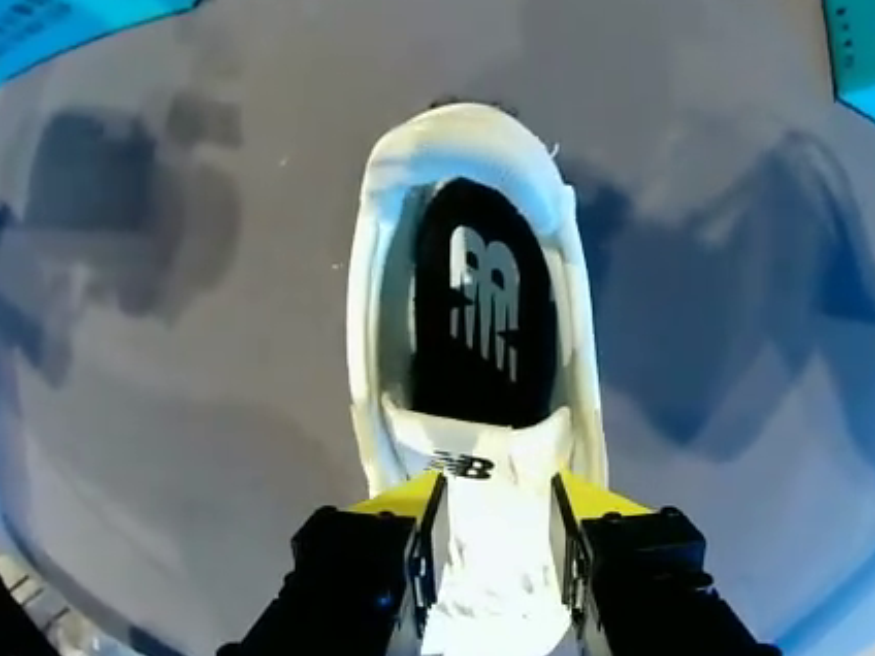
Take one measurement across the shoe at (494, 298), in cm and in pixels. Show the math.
Physical size: about 7.0 cm
Opposite edges: (348, 313), (586, 289)
Size in pixels = sqrt((586 - 348)^2 + (313 - 289)^2) = 239 px
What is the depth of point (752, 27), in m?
0.19
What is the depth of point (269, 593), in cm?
23.6
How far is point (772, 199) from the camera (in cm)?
20.7
